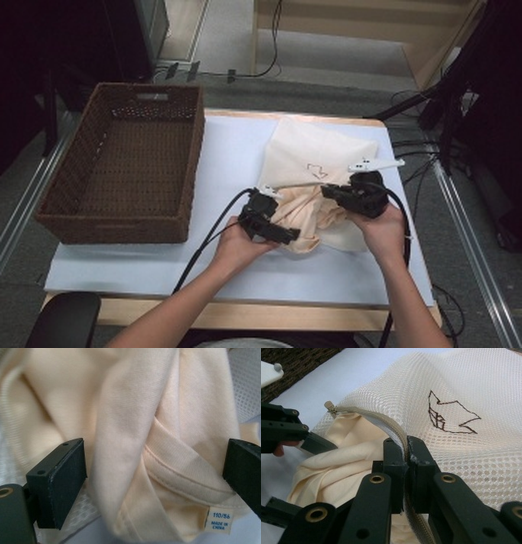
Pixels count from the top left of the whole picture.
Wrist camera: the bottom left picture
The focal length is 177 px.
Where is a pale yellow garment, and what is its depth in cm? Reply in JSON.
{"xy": [160, 442], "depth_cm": 8.5}
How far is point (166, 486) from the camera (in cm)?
8.6
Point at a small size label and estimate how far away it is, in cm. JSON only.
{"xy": [220, 519], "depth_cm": 9.0}
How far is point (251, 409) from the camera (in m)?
0.17
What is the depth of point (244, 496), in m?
0.08
